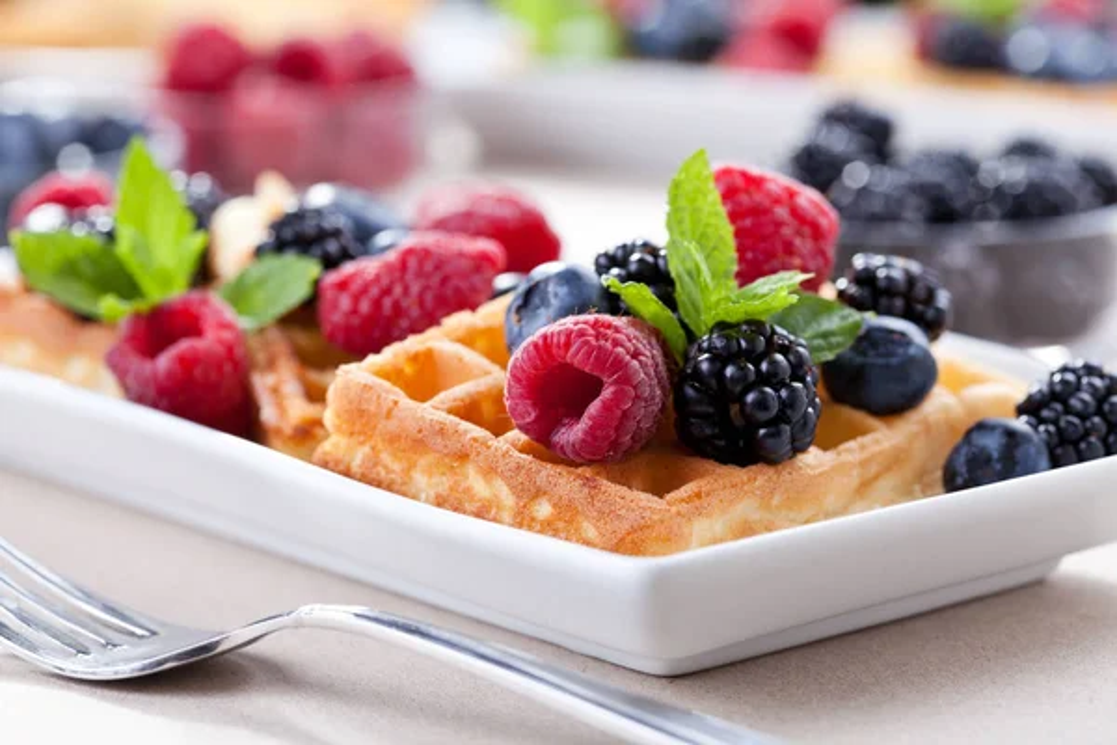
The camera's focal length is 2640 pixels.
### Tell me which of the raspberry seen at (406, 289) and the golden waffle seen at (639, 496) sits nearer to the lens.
The golden waffle

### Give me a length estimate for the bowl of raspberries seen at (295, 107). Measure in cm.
About 7.0 cm

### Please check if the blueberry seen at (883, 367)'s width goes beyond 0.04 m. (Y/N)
N

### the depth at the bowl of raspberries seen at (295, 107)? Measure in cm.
About 67.6 cm

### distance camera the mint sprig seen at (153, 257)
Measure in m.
About 0.462 m

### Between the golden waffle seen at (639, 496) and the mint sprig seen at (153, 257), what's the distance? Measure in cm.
About 12.3 cm

